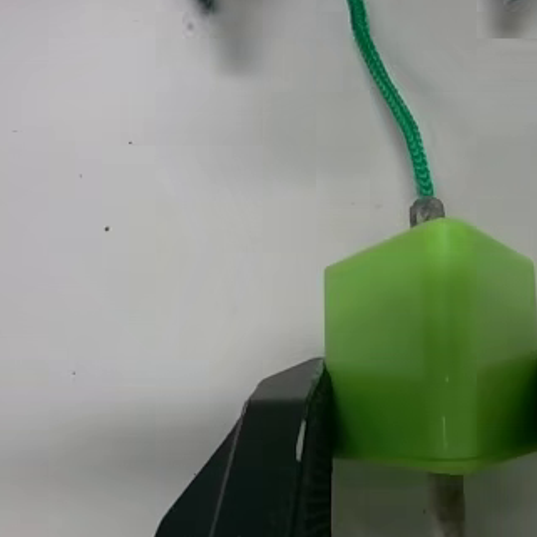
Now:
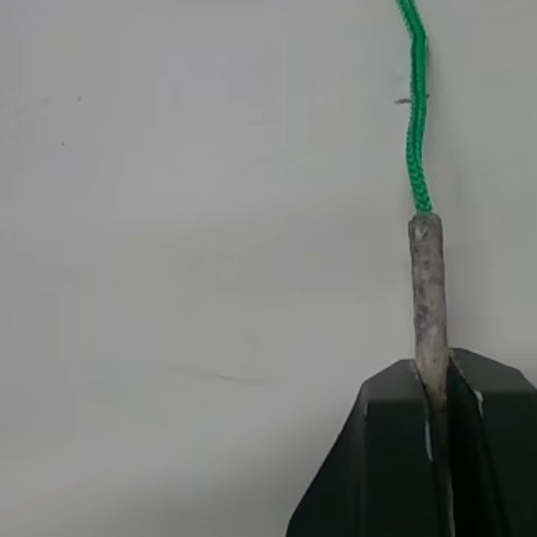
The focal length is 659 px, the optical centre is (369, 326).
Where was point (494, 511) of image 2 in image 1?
on the gripper
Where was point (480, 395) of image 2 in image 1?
on the gripper
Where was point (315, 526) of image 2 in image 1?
on the gripper
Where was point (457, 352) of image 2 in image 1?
on the gripper
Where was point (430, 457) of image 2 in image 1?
on the gripper
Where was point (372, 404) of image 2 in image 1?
on the gripper
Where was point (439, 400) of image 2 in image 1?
on the gripper
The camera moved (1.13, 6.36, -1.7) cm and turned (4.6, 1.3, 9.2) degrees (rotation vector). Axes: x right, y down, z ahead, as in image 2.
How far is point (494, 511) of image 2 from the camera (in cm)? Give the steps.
Match in image 1: it moves with the camera, so can't triangulate
Depth by eye: about 6.4 cm
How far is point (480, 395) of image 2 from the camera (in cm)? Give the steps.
Match in image 1: it moves with the camera, so can't triangulate
Depth by eye: about 7.6 cm
